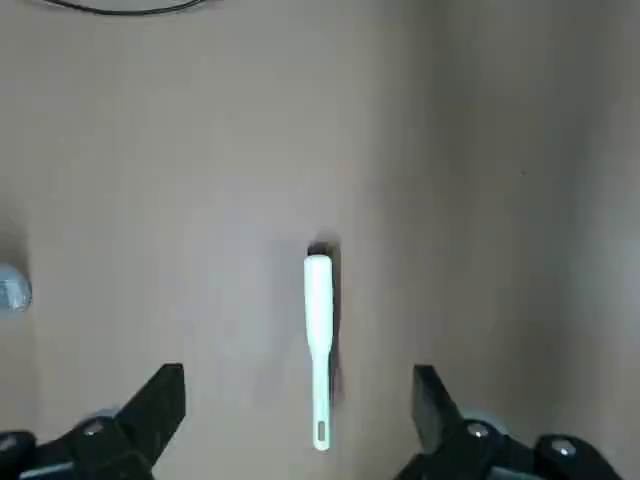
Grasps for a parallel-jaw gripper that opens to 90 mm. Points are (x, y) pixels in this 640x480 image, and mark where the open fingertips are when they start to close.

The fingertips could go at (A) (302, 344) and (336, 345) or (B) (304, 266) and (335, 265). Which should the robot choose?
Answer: A

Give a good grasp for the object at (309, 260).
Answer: [[302, 351], [337, 351]]

